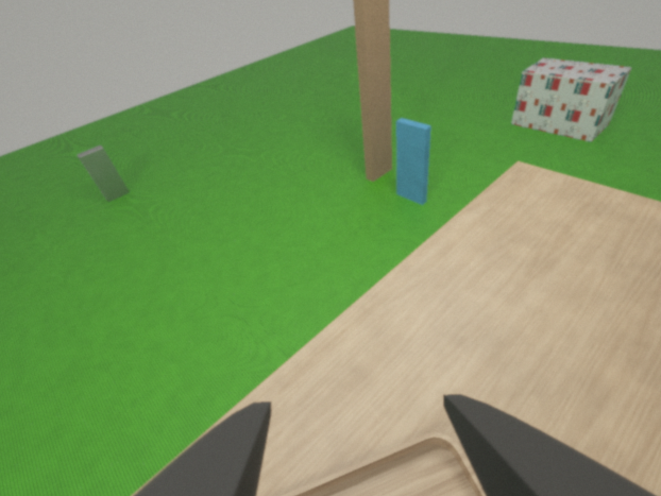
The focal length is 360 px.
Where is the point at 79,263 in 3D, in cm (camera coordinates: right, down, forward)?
(-141.1, 9.0, 202.6)

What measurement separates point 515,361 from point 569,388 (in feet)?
0.186

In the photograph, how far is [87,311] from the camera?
1739 mm

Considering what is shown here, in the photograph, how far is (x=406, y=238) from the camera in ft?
5.996

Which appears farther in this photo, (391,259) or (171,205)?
(171,205)

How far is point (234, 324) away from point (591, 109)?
237.7 centimetres

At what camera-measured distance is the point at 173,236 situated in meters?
2.102

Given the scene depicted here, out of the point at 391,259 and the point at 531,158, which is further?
the point at 531,158

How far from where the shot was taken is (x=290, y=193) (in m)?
2.274

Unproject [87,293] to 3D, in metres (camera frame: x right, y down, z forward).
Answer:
(-1.235, 0.233, 1.834)

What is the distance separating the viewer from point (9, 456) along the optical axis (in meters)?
1.264

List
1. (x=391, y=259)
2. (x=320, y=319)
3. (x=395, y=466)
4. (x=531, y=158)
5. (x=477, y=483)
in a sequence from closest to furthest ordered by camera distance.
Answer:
(x=477, y=483)
(x=395, y=466)
(x=320, y=319)
(x=391, y=259)
(x=531, y=158)

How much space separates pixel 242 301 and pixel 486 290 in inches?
51.96

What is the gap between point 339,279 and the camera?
167.8 cm

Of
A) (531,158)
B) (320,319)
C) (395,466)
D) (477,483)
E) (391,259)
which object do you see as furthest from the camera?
(531,158)

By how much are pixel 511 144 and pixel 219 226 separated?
1.933 metres

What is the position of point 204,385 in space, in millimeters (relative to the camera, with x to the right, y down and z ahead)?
(-479, 522, 1369)

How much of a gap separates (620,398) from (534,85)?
2495 millimetres

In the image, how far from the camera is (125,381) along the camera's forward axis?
142.4cm

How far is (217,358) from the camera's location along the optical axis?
144.9cm

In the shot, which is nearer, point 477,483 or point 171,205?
point 477,483

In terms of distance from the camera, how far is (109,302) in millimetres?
1767

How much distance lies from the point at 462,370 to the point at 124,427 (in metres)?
1.333
